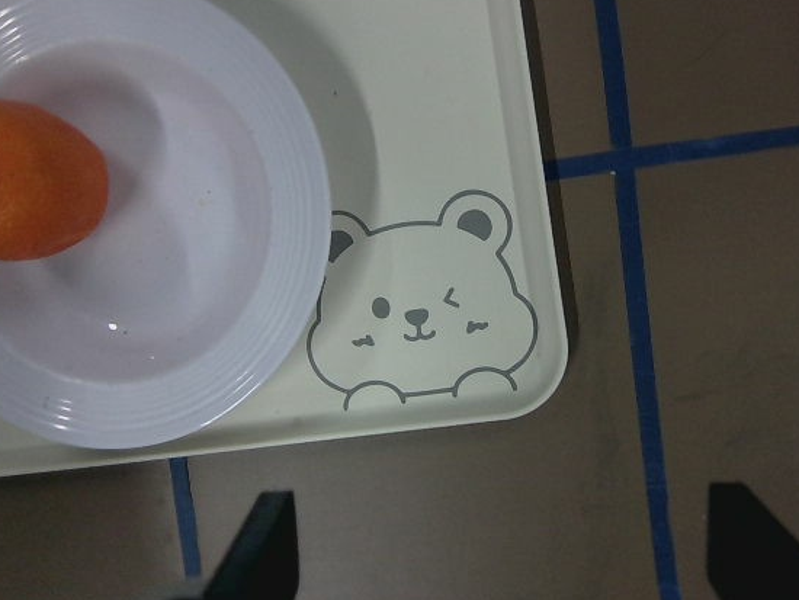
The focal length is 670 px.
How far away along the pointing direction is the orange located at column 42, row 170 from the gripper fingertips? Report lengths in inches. Roughly 5.3 inches ahead of the tips.
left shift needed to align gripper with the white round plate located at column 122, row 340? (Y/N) Y
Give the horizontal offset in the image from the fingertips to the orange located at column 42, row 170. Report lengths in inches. It's 7.3 inches left.
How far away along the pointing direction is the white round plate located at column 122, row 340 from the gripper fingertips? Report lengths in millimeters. 188 millimeters more.
